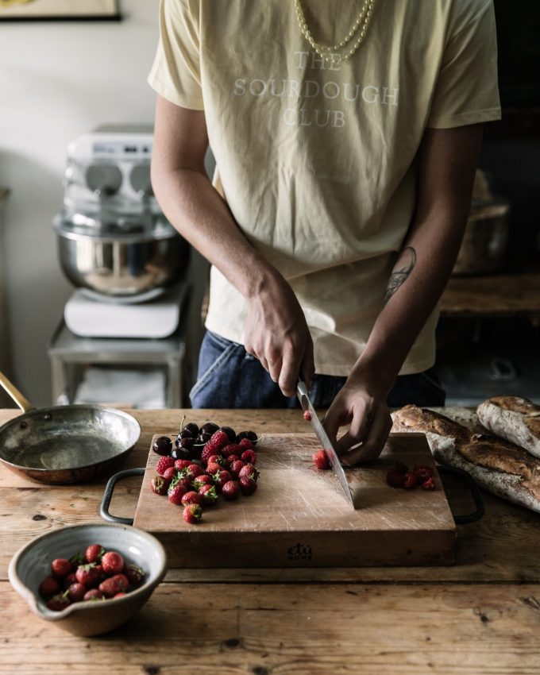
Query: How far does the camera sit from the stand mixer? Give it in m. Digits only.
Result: 2.5
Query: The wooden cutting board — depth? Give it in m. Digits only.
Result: 1.4
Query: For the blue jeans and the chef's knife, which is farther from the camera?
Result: blue jeans
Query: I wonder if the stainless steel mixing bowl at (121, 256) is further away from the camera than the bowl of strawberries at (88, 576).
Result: Yes.
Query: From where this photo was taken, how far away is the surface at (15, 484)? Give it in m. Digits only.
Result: 1.5
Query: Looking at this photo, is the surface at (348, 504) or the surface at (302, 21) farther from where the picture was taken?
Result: surface at (302, 21)
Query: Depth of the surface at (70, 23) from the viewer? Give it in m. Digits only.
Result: 2.7
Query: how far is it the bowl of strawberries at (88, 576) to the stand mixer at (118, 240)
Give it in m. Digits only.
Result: 1.3
